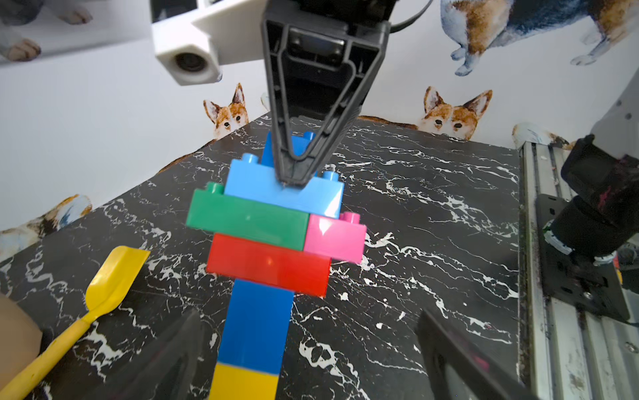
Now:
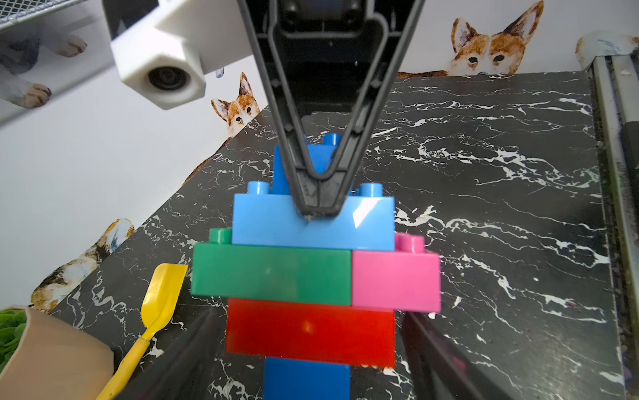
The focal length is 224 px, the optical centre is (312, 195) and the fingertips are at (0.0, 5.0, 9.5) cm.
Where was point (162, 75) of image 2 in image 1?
[186, 59]
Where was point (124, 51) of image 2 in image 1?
[161, 34]
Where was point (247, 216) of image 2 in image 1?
[239, 176]
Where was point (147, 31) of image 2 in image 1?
[183, 23]
